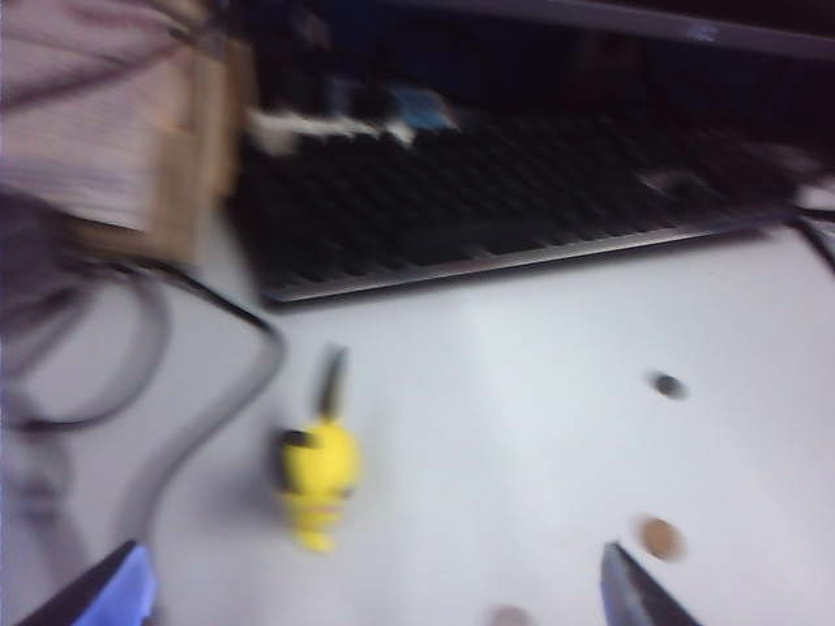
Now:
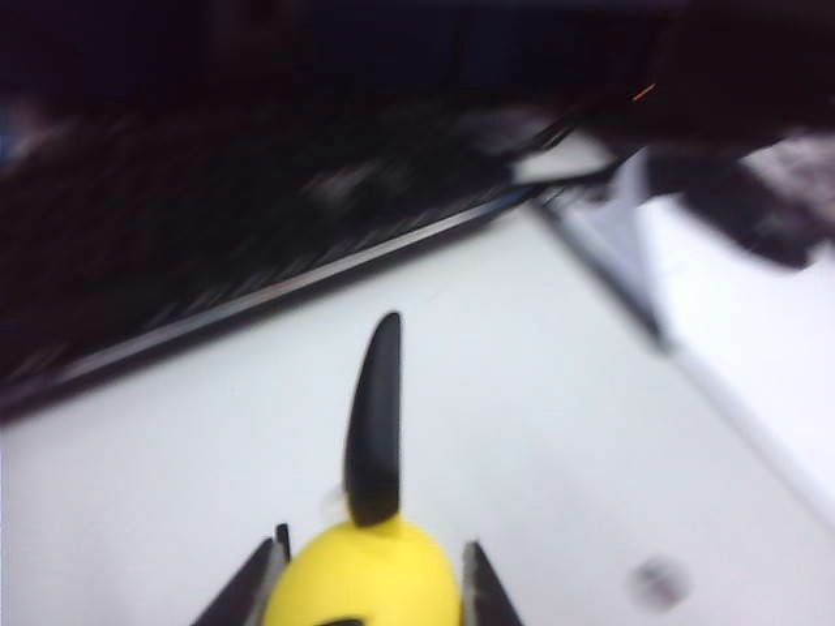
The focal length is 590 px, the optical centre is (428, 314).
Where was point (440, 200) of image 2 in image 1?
[733, 201]
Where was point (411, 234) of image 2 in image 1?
[709, 222]
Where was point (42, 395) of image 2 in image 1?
[467, 274]
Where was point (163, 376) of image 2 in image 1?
[533, 280]
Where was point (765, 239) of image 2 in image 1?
out of view
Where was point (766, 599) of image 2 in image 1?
out of view
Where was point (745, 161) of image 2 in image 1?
out of view
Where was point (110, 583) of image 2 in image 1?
[522, 380]
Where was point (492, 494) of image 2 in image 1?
[759, 408]
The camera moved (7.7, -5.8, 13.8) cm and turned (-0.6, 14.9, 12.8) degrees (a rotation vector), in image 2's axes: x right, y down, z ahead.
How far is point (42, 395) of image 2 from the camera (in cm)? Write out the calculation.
Match in image 1: (467, 274)
Lens distortion: small
Corrected for the turn = (467, 274) rotated by (0.6, -14.9, -12.8) degrees = (302, 277)
Parallax in x = 302 − 42 = 260 px
Pixels from centre = 302 − 428 = -126 px
Depth = (focal length × move right − pixels from centre × move ahead) / parallax = (590 × 7.7 − (-126) × 13.8) / 260 = (4543 − (-1738.8)) / 260 = 6281.8 / 260 = 24.2 cm
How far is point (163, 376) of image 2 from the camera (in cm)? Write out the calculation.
Match in image 1: (533, 280)
Lens distortion: small
Corrected for the turn = (533, 280) rotated by (0.6, -14.9, -12.8) degrees = (369, 269)
Parallax in x = 369 − 163 = 206 px
Pixels from centre = 369 − 428 = -59 px
Depth = (focal length × move right − pixels from centre × move ahead) / parallax = (590 × 7.7 − (-59) × 13.8) / 206 = (4543 − (-814.2)) / 206 = 5357.2 / 206 = 26.0 cm
